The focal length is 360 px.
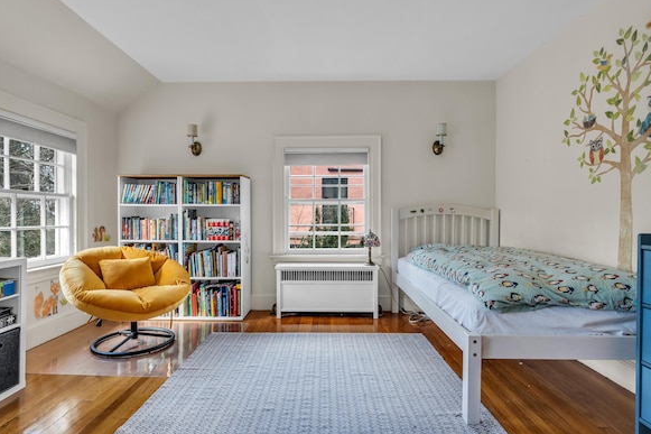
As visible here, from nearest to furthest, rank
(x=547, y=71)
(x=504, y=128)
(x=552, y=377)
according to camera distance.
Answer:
(x=552, y=377) → (x=547, y=71) → (x=504, y=128)

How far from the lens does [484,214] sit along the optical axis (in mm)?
3673

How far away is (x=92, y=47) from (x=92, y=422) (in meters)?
2.67

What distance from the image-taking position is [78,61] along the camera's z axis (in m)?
2.86

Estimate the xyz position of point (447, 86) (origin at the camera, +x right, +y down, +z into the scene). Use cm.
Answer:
(126, -135, 373)

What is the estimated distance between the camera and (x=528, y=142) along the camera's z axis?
126 inches

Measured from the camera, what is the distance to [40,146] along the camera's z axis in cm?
291

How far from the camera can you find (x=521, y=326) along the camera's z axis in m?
1.71

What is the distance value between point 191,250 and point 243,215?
0.65m

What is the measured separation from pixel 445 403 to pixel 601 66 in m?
2.36

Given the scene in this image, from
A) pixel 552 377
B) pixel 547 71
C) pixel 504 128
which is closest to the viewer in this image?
pixel 552 377

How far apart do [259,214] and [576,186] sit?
9.08 feet

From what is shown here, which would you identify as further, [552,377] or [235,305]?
[235,305]

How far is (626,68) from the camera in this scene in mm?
2194

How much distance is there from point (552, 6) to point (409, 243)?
87.8 inches

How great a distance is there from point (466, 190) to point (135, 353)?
10.9ft

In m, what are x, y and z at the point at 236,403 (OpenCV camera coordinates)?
(-0.48, 1.01, 1.94)

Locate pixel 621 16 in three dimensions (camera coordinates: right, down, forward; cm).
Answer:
(182, -123, 224)

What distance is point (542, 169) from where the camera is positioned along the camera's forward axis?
300cm

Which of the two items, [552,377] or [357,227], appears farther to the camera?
[357,227]

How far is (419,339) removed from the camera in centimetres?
291

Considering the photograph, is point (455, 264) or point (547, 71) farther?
point (547, 71)

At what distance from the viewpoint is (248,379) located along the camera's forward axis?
2211 millimetres
